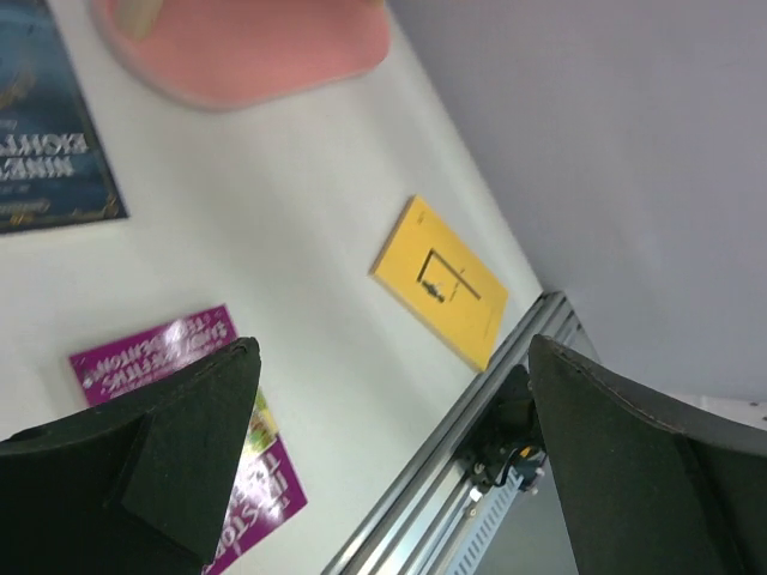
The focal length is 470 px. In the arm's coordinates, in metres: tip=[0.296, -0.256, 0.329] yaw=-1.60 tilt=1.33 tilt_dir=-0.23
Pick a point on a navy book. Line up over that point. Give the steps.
Navy book: at (56, 182)
Where the gripper would land: (152, 425)
Gap right in the image ≈ -0.108 m
Gap up in the image ≈ 0.174 m
Image right, in the arm's axes = (cos(yaw), sin(yaw)) = (cos(-1.60), sin(-1.60)) = (-0.029, -1.000)
Image up, in the arm's axes = (-sin(yaw), cos(yaw)) = (1.000, -0.029)
Move = gap right × image right + gap up × image up = -0.108 × (-0.029, -1.000) + 0.174 × (1.000, -0.029) = (0.177, 0.103) m
Target = tip + move = (0.296, -0.256) + (0.177, 0.103) = (0.473, -0.153) m
Distance to move = √(0.177² + 0.103²) = 0.205 m
Lined up to begin with (within 0.02 m)? 0.205 ≥ 0.02, so no
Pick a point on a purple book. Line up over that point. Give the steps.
Purple book: at (267, 494)
Where the gripper would land: (152, 425)
Gap right in the image ≈ 0.099 m
Gap up in the image ≈ -0.051 m
Image right, in the arm's axes = (cos(yaw), sin(yaw)) = (cos(-1.60), sin(-1.60)) = (-0.029, -1.000)
Image up, in the arm's axes = (-sin(yaw), cos(yaw)) = (1.000, -0.029)
Move = gap right × image right + gap up × image up = 0.099 × (-0.029, -1.000) + (-0.051) × (1.000, -0.029) = (-0.054, -0.098) m
Target = tip + move = (0.296, -0.256) + (-0.054, -0.098) = (0.242, -0.354) m
Distance to move = √((-0.054)² + (-0.098)²) = 0.112 m
Lined up to begin with (within 0.02 m)? 0.112 ≥ 0.02, so no
